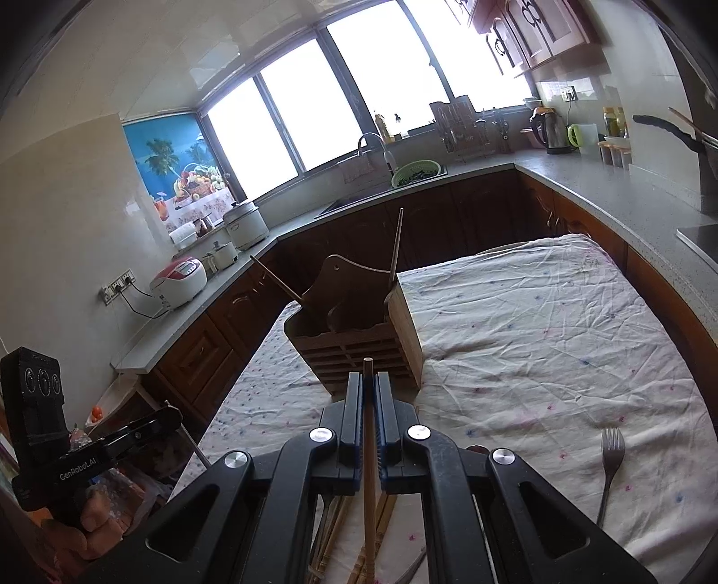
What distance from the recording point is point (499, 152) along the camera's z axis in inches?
52.41

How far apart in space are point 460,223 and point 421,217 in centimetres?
20.6

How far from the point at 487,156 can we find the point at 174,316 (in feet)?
6.325

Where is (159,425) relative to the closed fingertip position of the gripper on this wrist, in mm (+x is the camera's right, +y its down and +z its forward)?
(-148, 47, 15)

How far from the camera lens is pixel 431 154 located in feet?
5.156

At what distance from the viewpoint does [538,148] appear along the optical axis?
1205mm

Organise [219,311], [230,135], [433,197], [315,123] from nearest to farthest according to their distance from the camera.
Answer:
1. [219,311]
2. [433,197]
3. [315,123]
4. [230,135]

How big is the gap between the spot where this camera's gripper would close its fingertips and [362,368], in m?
0.227

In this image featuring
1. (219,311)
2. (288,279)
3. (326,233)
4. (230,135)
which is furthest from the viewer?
(230,135)

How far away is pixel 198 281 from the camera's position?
1.242m

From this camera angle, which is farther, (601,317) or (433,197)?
(433,197)

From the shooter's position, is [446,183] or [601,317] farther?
[446,183]

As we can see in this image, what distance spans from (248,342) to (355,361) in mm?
1127

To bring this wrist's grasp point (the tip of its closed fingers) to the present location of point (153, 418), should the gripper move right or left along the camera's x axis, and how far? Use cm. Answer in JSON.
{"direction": "left", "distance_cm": 15.3}

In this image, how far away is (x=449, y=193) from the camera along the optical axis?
1241 mm

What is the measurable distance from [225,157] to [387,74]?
5.252 ft

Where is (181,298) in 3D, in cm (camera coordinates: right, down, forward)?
(-92.7, -5.0, 118.2)

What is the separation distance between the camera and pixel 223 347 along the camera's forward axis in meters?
1.161

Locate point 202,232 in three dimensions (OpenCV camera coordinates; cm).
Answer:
(-118.6, -55.7, 171.2)

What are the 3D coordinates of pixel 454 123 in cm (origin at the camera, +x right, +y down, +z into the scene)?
(53.3, -110.0, 131.9)

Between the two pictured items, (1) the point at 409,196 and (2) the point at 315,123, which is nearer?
(1) the point at 409,196

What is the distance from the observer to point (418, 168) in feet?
4.999

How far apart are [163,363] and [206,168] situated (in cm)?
189.7

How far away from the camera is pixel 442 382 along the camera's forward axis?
345 millimetres

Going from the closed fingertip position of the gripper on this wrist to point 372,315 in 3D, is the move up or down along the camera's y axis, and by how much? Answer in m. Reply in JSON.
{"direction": "up", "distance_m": 0.027}

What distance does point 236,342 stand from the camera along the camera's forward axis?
4.058 ft

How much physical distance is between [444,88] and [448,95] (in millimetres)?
66
